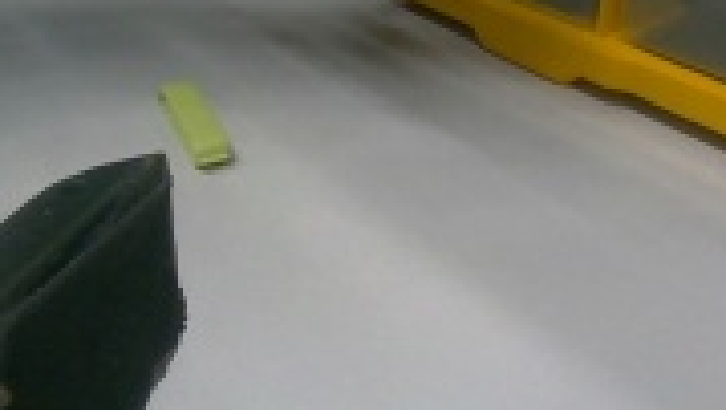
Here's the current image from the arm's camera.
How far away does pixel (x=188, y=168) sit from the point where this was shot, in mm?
Pixel (x=188, y=168) sits about 330mm away.
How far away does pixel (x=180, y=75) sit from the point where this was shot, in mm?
Pixel (x=180, y=75) sits about 393mm away.
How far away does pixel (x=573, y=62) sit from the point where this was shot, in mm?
Pixel (x=573, y=62) sits about 369mm away.
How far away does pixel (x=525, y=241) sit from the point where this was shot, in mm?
Pixel (x=525, y=241) sits about 290mm away.
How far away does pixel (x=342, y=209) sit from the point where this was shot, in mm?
Pixel (x=342, y=209) sits about 307mm away.
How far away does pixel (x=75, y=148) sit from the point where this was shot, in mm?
Pixel (x=75, y=148) sits about 344mm away.
